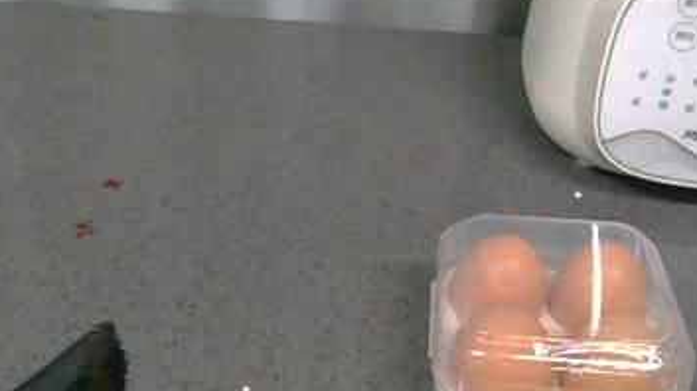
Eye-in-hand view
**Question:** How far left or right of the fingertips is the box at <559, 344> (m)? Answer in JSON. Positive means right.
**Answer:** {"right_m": 0.065}

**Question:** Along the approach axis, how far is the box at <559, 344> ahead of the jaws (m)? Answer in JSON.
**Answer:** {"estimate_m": 0.144}

